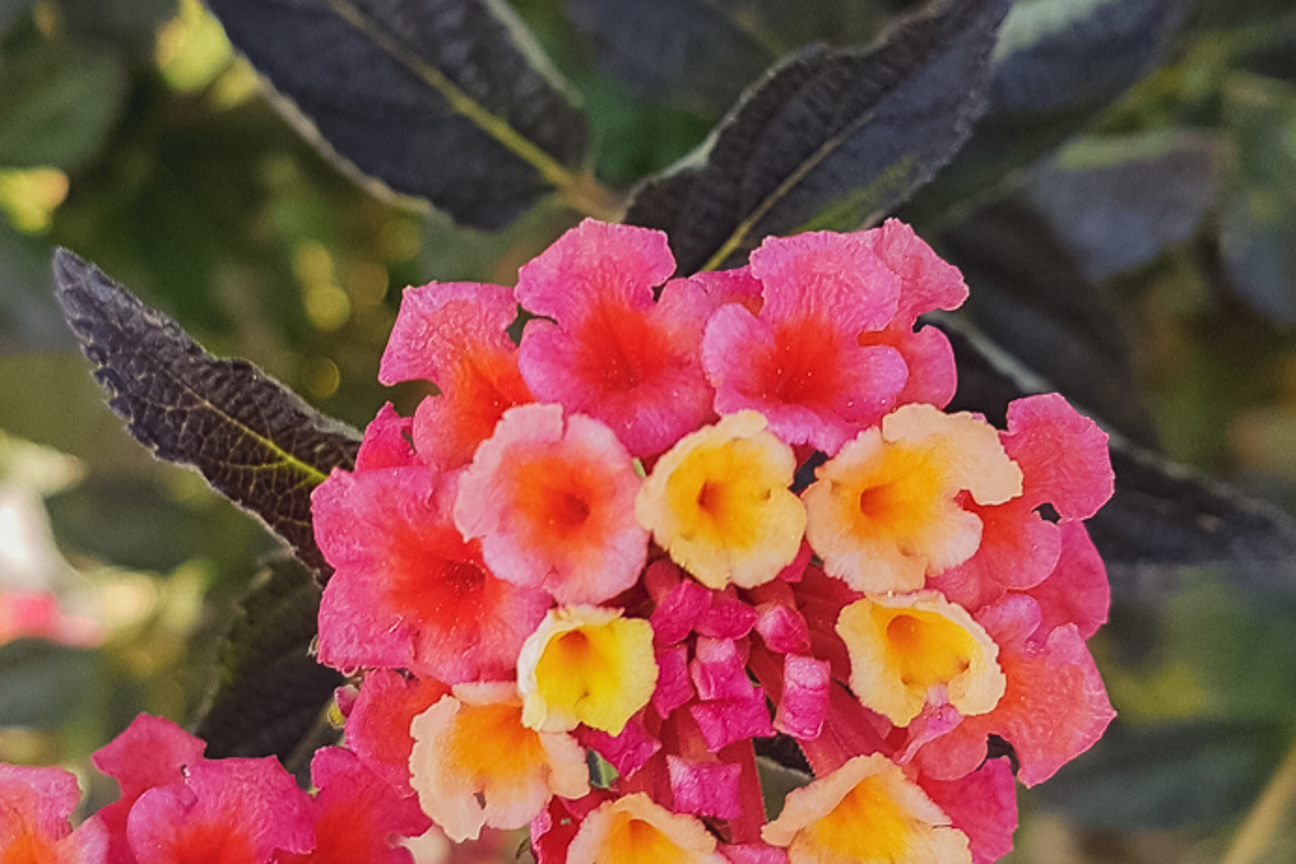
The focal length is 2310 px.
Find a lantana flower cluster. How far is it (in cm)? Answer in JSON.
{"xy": [713, 586], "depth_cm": 9.9}
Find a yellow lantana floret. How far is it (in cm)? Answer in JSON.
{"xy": [906, 496], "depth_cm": 9.9}
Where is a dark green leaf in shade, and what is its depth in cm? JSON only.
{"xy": [358, 19], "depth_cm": 13.1}
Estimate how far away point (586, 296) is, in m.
0.102
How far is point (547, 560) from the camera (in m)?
0.098
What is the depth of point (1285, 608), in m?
0.201
